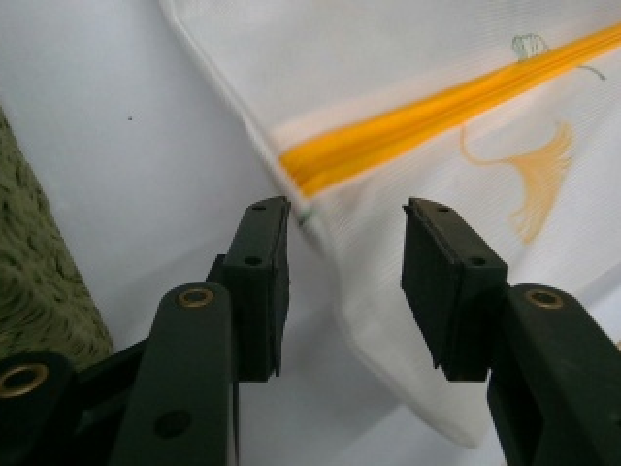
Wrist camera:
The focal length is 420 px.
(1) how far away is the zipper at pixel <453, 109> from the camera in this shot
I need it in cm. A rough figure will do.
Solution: roughly 17cm
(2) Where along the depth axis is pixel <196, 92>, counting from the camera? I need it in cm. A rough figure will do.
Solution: roughly 17cm
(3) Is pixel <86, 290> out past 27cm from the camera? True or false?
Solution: false
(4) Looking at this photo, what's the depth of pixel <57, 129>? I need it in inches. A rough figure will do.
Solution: roughly 6in
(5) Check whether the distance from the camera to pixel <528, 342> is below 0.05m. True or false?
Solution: false
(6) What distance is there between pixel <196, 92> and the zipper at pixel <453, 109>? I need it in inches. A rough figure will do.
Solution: roughly 4in
